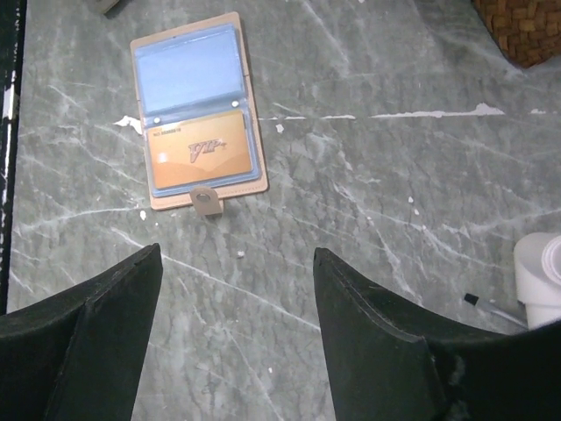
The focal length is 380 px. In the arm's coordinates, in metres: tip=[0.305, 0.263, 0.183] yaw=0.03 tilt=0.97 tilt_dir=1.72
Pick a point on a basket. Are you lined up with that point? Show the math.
Basket: pixel (538, 28)
Going straight down, the gripper lands at: (277, 248)
Error right in the image ≈ 0.183 m
Error up in the image ≈ 0.150 m
Image right, in the arm's axes = (cos(yaw), sin(yaw)) = (cos(0.03), sin(0.03)) = (1.000, 0.030)
Image up, in the arm's axes = (-sin(yaw), cos(yaw)) = (-0.030, 1.000)
Move = error right * image right + error up * image up = 0.183 * (1.000, 0.030) + 0.150 * (-0.030, 1.000) = (0.178, 0.155) m
Goal = tip + move = (0.305, 0.263) + (0.178, 0.155) = (0.483, 0.418) m
Length of the move = sqrt(0.178^2 + 0.155^2) = 0.236 m
Lined up (within 0.02 m)? 0.236 >= 0.02, so no
